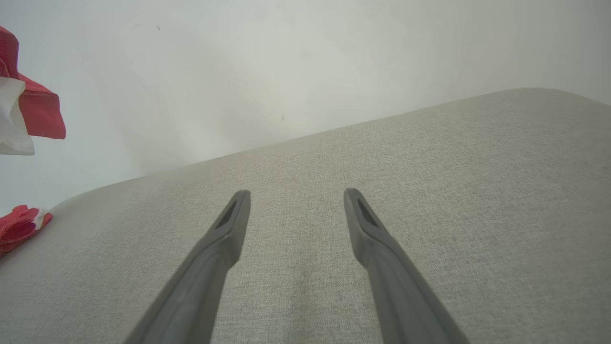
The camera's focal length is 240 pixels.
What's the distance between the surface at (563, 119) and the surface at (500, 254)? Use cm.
approx. 22.9 cm
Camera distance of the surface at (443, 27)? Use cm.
approx. 43.3 cm
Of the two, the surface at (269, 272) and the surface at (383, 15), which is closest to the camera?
the surface at (269, 272)
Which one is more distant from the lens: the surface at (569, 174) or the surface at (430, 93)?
the surface at (430, 93)
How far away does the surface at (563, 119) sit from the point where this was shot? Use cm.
approx. 25.1 cm
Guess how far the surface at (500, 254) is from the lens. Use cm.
approx. 15.1 cm
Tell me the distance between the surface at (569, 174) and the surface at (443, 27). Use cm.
approx. 39.0 cm
